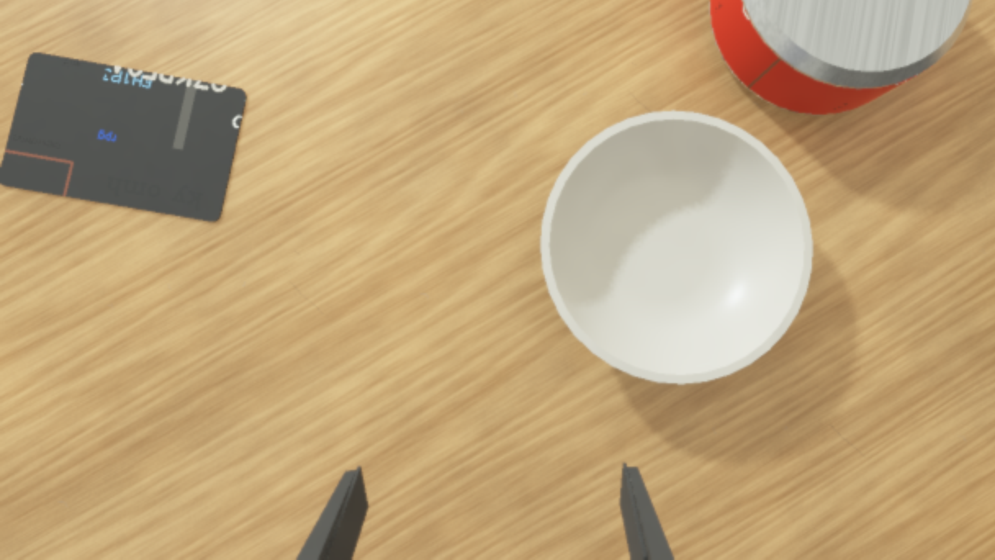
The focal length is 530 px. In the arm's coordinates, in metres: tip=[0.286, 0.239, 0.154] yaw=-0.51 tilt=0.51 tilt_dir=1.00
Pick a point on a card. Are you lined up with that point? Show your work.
Card: pixel (123, 136)
Spot straight below the gripper: (498, 428)
Offset right in the picture: about -0.145 m
Offset up in the picture: about 0.114 m
Picture right, in the arm's axes = (cos(yaw), sin(yaw)) = (cos(-0.51), sin(-0.51)) = (0.873, -0.488)
Picture up, in the arm's axes = (-sin(yaw), cos(yaw)) = (0.488, 0.873)
Move = offset right * picture right + offset up * picture up = -0.145 * (0.873, -0.488) + 0.114 * (0.488, 0.873) = (-0.071, 0.170) m
Target = tip + move = (0.286, 0.239) + (-0.071, 0.170) = (0.215, 0.409) m
Distance to move = sqrt((-0.071)^2 + 0.170^2) = 0.184 m
Lined up (within 0.02 m)? 0.184 >= 0.02, so no
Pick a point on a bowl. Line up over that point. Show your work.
Bowl: pixel (676, 248)
Spot straight below the gripper: (498, 428)
Offset right in the picture: about 0.069 m
Offset up in the picture: about 0.069 m
Picture right, in the arm's axes = (cos(yaw), sin(yaw)) = (cos(-0.51), sin(-0.51)) = (0.873, -0.488)
Picture up, in the arm's axes = (-sin(yaw), cos(yaw)) = (0.488, 0.873)
Move = offset right * picture right + offset up * picture up = 0.069 * (0.873, -0.488) + 0.069 * (0.488, 0.873) = (0.094, 0.027) m
Target = tip + move = (0.286, 0.239) + (0.094, 0.027) = (0.380, 0.266) m
Distance to move = sqrt(0.094^2 + 0.027^2) = 0.098 m
Lined up before the move (within 0.02 m)? 0.098 >= 0.02, so no
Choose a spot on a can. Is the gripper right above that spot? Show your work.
Can: pixel (835, 31)
Spot straight below the gripper: (498, 428)
Offset right in the picture: about 0.117 m
Offset up in the picture: about 0.139 m
Picture right, in the arm's axes = (cos(yaw), sin(yaw)) = (cos(-0.51), sin(-0.51)) = (0.873, -0.488)
Picture up, in the arm's axes = (-sin(yaw), cos(yaw)) = (0.488, 0.873)
Move = offset right * picture right + offset up * picture up = 0.117 * (0.873, -0.488) + 0.139 * (0.488, 0.873) = (0.170, 0.064) m
Target = tip + move = (0.286, 0.239) + (0.170, 0.064) = (0.456, 0.303) m
Distance to move = sqrt(0.170^2 + 0.064^2) = 0.182 m
Lined up (within 0.02 m)? 0.182 >= 0.02, so no
